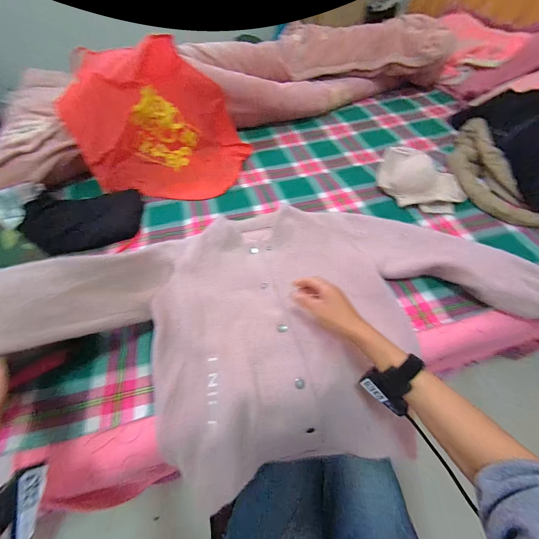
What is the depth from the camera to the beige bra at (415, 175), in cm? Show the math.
Edges: (383, 155), (453, 213)
Real span parallel to the image plane ≈ 24.8 cm
Span in the image = √((453 − 383)² + (213 − 155)²) = 91 px
Focal length ≈ 250 px
Distance from the camera = focal length × real span / span in the image = 250 × 24.8 / 91 = 68.1 cm
